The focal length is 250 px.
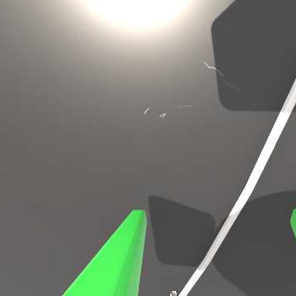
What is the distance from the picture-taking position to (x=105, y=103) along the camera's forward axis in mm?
104

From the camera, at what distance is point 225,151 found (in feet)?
0.334

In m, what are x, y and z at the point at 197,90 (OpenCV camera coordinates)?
(0.019, -0.021, 0.093)

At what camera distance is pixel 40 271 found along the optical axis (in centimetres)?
16.9

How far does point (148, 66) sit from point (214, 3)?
3.0 centimetres

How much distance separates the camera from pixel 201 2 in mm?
79

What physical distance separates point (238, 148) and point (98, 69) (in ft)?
0.207

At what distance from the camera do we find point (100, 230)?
14.0cm

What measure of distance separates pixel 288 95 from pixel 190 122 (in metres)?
0.037

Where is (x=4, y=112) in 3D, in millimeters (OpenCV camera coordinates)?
(-61, -15, 117)

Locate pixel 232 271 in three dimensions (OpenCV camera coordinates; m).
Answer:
(0.047, 0.068, 0.134)

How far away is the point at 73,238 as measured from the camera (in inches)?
5.82

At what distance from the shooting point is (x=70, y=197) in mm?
133

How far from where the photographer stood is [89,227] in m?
0.141

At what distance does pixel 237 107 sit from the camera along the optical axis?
0.092 metres
